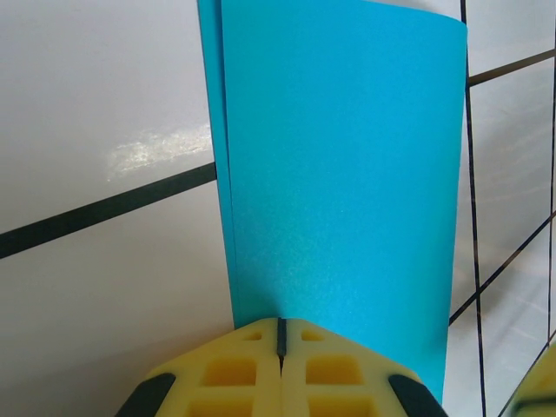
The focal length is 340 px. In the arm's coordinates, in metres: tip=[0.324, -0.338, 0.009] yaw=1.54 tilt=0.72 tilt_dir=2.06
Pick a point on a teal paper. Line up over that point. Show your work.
Teal paper: pixel (339, 110)
Where the gripper would land: (276, 332)
Offset right in the image ≈ 0.021 m
Offset up in the image ≈ 0.062 m
Image right, in the arm's axes = (cos(yaw), sin(yaw)) = (cos(1.54), sin(1.54)) = (0.031, 1.000)
Image up, in the arm's axes = (-sin(yaw), cos(yaw)) = (-1.000, 0.031)
Move = offset right × image right + offset up × image up = 0.021 × (0.031, 1.000) + 0.062 × (-1.000, 0.031) = (-0.061, 0.023) m
Goal = tip + move = (0.324, -0.338) + (-0.061, 0.023) = (0.263, -0.315) m
Length of the move = √((-0.061)² + 0.023²) = 0.065 m
Lined up already (within 0.02 m)? 0.065 ≥ 0.02, so no
